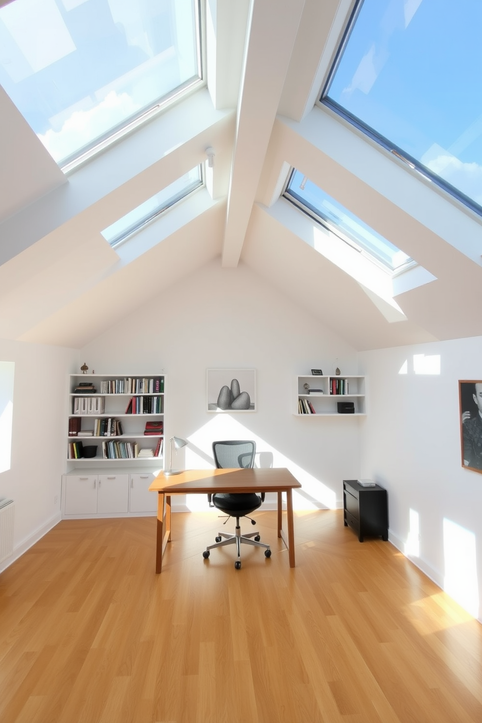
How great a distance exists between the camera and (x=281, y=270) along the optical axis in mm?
5434

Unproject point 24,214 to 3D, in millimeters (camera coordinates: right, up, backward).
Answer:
(-1361, 927, -2641)

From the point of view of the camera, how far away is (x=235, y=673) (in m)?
2.64

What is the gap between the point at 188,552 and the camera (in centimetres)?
449

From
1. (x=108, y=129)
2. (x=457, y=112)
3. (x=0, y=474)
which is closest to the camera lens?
(x=457, y=112)

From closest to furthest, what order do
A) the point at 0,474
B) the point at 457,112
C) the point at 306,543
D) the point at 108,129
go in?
the point at 457,112 < the point at 108,129 < the point at 0,474 < the point at 306,543

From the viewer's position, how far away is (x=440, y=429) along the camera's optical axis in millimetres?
3896

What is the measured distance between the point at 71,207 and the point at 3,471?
2.74 meters

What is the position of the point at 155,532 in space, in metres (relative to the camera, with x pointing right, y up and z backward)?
(-1.03, -2.05, -5.03)

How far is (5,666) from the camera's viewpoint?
2.68 metres

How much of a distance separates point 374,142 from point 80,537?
4925 mm

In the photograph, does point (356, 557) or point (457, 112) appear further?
point (356, 557)

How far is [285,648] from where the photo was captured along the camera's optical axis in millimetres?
2871

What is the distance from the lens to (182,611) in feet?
10.9

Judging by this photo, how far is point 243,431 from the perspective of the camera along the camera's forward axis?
605cm

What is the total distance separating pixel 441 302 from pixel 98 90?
9.21 ft

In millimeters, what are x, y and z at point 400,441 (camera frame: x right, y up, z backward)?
(1789, -904, -4723)

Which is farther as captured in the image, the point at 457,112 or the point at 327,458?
the point at 327,458

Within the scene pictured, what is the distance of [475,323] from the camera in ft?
10.7

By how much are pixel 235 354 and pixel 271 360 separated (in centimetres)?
53

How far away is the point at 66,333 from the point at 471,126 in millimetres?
4382

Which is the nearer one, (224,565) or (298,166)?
(298,166)

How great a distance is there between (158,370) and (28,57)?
432cm
